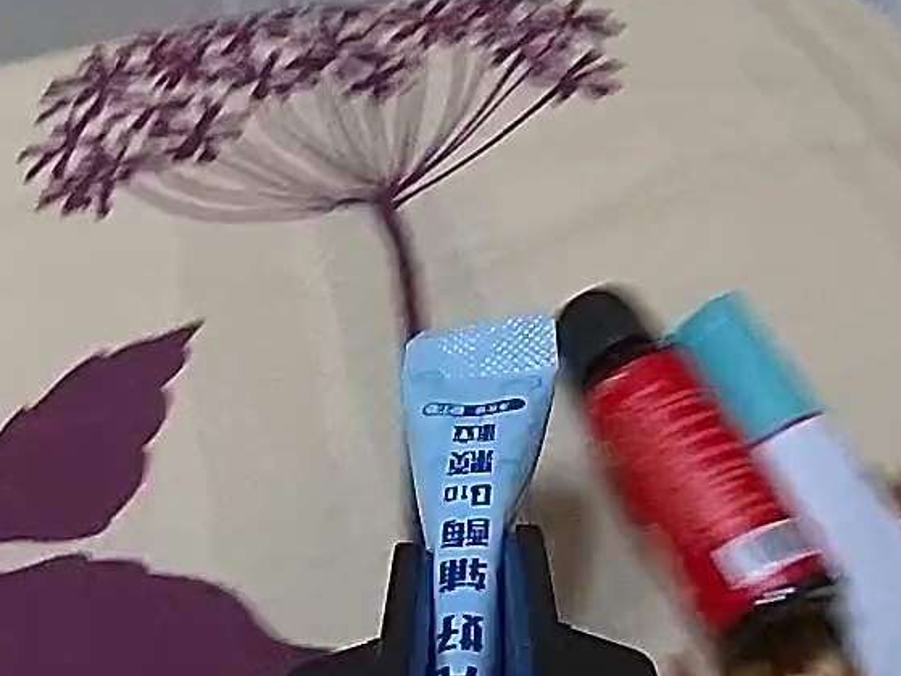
Operator: Which direction word would guide someone correctly about where the red bottle seen at [689, 478] is relative to the pale blue tube seen at [473, 389], left or right?
Robot: right
Operator: A curtain drawn sideways across the camera's view hides the red bottle seen at [689, 478] sooner than the pale blue tube seen at [473, 389]. Was it drawn from the right or left?
Robot: right
